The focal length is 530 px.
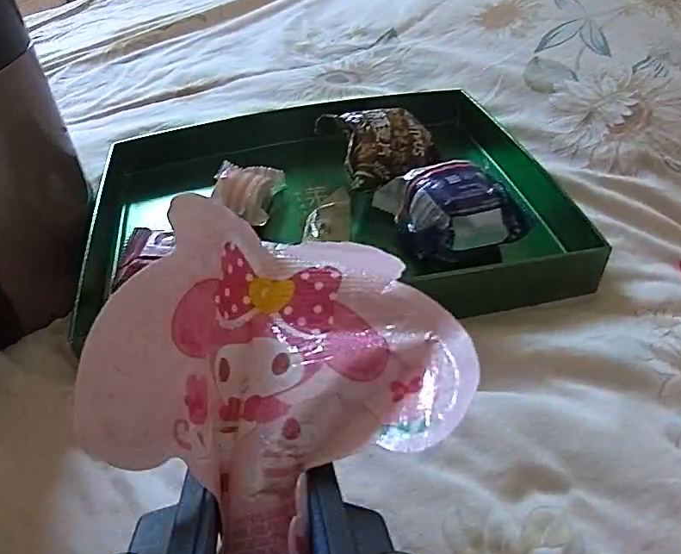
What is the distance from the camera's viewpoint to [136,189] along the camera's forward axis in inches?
15.57

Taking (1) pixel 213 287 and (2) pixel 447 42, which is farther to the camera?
(2) pixel 447 42

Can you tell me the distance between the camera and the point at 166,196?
38.6 centimetres

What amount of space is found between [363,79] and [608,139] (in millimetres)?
262

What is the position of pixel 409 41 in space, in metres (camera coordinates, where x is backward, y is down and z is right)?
(-0.563, -0.268, 0.085)

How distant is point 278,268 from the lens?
13.0cm

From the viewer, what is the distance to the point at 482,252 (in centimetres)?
31.8

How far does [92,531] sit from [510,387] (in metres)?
0.189

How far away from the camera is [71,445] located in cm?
20.5

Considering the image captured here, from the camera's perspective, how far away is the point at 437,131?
17.46 inches

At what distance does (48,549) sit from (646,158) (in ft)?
1.466

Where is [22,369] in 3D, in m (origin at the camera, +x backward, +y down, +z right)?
(-0.254, 0.049, -0.176)

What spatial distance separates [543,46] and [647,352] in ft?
1.127

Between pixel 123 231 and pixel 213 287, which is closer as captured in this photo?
pixel 213 287

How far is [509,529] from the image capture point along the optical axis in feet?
0.573

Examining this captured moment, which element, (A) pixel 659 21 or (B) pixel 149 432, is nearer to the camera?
(B) pixel 149 432

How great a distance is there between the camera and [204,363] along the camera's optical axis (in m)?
0.113
